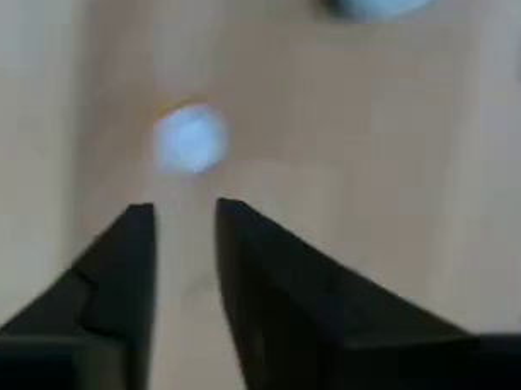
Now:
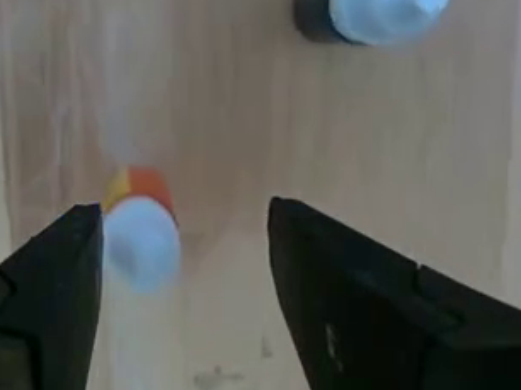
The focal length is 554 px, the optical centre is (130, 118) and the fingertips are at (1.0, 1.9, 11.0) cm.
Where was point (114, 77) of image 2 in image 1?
[173, 19]
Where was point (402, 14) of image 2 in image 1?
[399, 1]
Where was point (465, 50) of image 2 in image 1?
[438, 42]
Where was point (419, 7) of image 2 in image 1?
out of view
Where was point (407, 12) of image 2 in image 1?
out of view
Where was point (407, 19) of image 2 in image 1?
[403, 4]
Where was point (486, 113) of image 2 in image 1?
[447, 92]
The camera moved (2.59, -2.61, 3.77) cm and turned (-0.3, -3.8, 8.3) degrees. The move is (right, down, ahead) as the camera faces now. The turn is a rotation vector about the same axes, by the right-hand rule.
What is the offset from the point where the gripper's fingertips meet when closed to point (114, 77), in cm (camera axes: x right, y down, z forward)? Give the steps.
Same point in image 1: (173, 19)
Lens distortion: small
Corrected for the turn = (173, 19) rotated by (0.3, 3.8, -8.3) degrees = (195, 7)
Parallax in x = 195 - 114 = 81 px
Pixels from centre = 195 - 130 = 65 px
Depth = (focal length × move right - pixels from centre × move ahead) / parallax = (554 × 2.59 - 65 × 3.77) / 81 = (1434.86 - 245.05) / 81 = 1189.81 / 81 = 14.7 cm
Right of the camera = (x - centre x) × depth / focal length = (114 - 130) × 14.7 / 554 = -0.4 cm
Down from the camera = (y - centre y) × depth / focal length = (77 - 118) × 14.7 / 554 = -1.1 cm
From the fingertips = (right, down, depth) - fingertips = (-0.4, -1.1, 14.7) - (1.0, 1.9, 11.0) = (-1.4, -3.0, 3.7) cm
Would closing now pinch that exact spot? no
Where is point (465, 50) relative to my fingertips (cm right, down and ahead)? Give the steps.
Same point in image 1: (438, 42)
Lens distortion: small
Corrected for the turn = (438, 42) rotated by (0.3, 3.8, -8.3) degrees = (473, -12)
Parallax in y = -12 - 50 = -62 px
Pixels from centre = -12 - 118 = -130 px
Depth = (focal length × move down - pixels from centre × move ahead) / parallax = (554 × (-2.61) - (-130) × 3.77) / (-62) = (-1445.94 - (-490.1)) / (-62) = -955.84 / (-62) = 15.4 cm
Right of the camera = (x - centre x) × depth / focal length = (465 - 130) × 15.4 / 554 = 9.3 cm
Down from the camera = (y - centre y) × depth / focal length = (50 - 118) × 15.4 / 554 = -1.9 cm
From the fingertips = (right, down, depth) - fingertips = (9.3, -1.9, 15.4) - (1.0, 1.9, 11.0) = (8.3, -3.8, 4.4) cm
Would closing now pinch that exact spot? no
